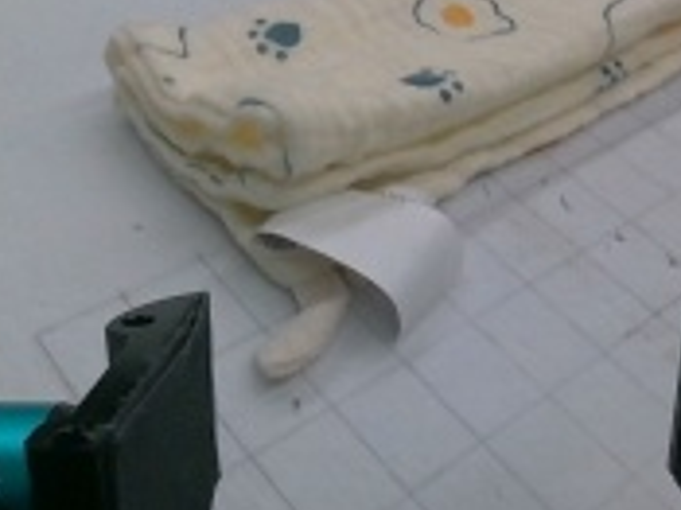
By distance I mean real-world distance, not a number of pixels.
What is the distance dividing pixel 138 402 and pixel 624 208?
0.587ft

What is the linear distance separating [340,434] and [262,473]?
0.057 feet

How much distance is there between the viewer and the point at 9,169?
20.4 centimetres

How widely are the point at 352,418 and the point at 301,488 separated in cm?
1.9

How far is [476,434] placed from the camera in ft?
0.54

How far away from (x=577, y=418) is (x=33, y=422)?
0.12 m

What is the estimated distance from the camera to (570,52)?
0.23 metres

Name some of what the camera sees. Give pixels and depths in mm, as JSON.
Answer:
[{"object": "folded cloth", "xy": [476, 33], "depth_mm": 241}, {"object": "white label", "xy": [371, 251], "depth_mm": 178}]

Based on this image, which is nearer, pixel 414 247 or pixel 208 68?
pixel 414 247

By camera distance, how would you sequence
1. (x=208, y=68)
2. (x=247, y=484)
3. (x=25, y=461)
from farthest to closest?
(x=208, y=68) > (x=247, y=484) > (x=25, y=461)

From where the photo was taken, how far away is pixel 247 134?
0.18 meters

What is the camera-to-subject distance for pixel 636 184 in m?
0.23

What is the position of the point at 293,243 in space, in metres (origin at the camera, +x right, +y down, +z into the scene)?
(-0.010, -0.002, 0.183)

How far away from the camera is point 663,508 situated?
15.8cm

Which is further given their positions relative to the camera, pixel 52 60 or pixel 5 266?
pixel 52 60

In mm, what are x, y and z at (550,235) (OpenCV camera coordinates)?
(53, -5, 211)

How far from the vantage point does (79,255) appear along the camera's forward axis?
187mm

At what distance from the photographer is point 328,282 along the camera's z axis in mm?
185
